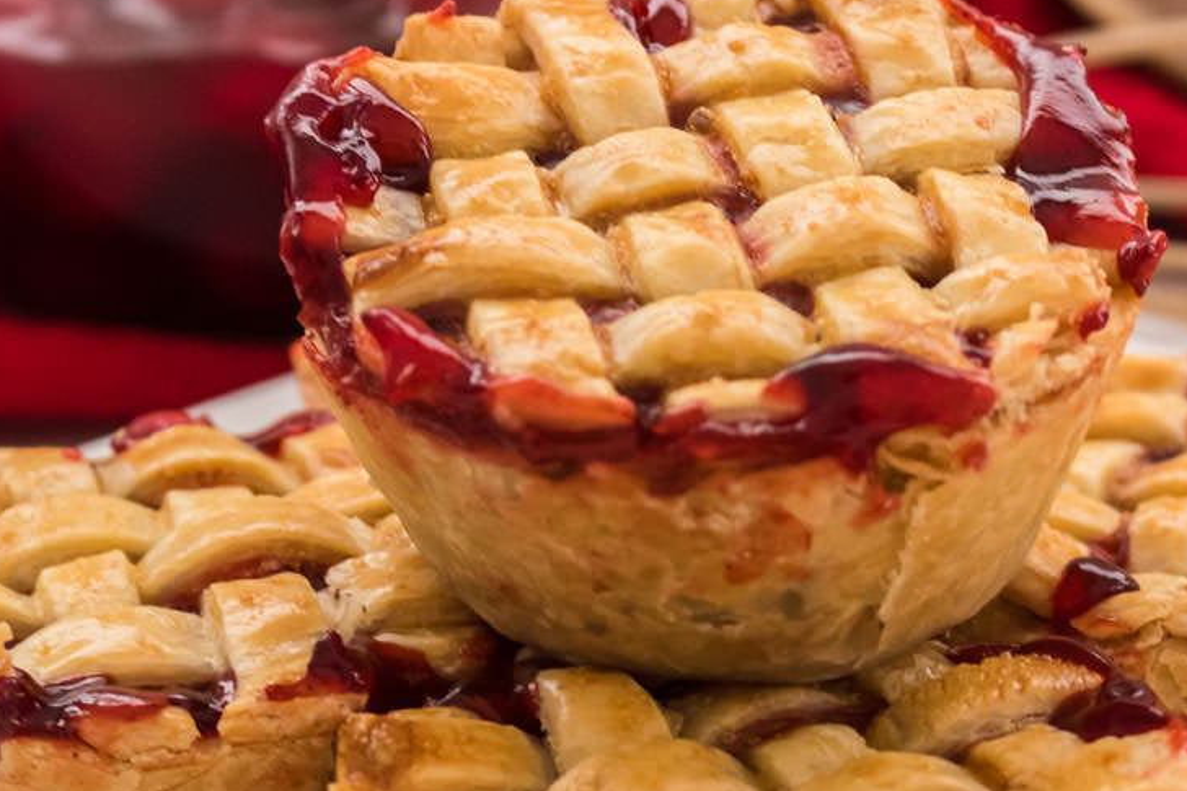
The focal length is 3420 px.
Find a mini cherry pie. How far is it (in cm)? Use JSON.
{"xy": [710, 309], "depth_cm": 28.6}
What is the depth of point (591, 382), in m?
0.282
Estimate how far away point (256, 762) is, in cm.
30.8
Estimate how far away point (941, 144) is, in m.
0.309
